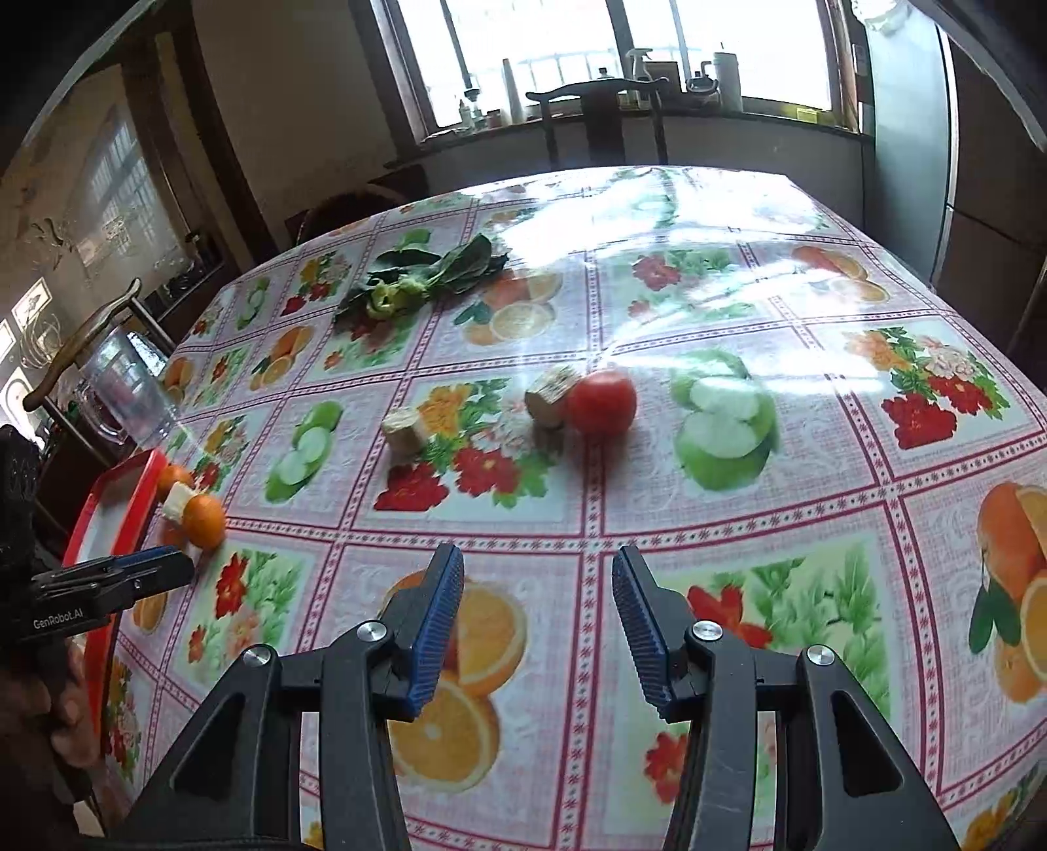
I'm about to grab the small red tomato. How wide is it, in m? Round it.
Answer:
~0.03 meters.
